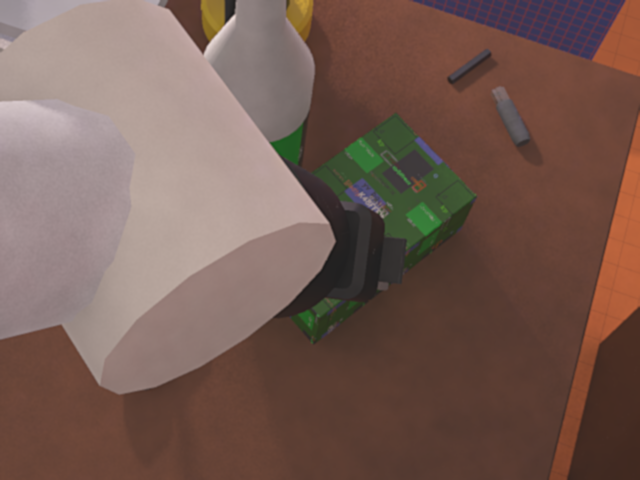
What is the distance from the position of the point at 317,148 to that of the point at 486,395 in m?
0.254

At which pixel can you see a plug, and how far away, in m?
(510, 117), 0.887 m

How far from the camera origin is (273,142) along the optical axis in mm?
704

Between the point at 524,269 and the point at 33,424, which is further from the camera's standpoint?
the point at 524,269

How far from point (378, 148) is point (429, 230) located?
8.0 centimetres

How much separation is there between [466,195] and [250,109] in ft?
0.699

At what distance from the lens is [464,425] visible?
78.5 cm

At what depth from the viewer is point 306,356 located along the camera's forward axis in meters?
0.797

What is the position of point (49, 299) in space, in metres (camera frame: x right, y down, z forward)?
(-0.076, 0.017, 0.285)

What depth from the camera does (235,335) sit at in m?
0.362

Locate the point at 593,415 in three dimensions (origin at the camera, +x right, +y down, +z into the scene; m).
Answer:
(0.375, 0.241, 1.389)

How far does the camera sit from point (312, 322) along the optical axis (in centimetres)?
76.5

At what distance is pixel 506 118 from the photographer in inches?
34.97

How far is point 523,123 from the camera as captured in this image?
0.887 metres

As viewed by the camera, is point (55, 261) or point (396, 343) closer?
point (55, 261)

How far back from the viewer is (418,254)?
81.1cm

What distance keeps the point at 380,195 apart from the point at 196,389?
0.207m

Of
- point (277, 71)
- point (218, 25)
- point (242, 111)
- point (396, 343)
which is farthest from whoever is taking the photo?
point (218, 25)
